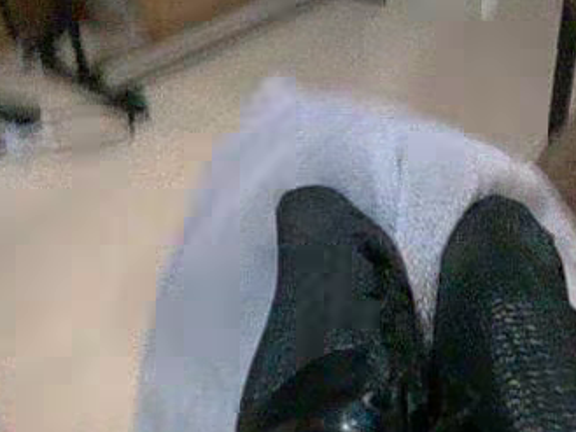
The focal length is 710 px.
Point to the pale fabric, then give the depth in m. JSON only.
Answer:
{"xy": [316, 161], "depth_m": 0.091}

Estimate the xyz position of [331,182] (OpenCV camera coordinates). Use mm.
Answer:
(5, -4, 84)

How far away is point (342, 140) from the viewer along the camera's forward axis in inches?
3.39

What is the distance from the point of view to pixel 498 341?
0.205 feet

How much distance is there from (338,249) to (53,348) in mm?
861

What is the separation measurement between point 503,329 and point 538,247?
1.4cm

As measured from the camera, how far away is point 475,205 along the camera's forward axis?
3.13 inches

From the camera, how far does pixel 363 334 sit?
6.4 cm

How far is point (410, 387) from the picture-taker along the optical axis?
63 millimetres

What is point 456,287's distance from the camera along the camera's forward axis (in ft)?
0.233

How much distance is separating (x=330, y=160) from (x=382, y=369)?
32mm

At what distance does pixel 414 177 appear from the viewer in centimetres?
7.7

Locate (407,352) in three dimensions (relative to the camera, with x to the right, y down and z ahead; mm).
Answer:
(11, 12, 65)

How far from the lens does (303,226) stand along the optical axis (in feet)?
0.267
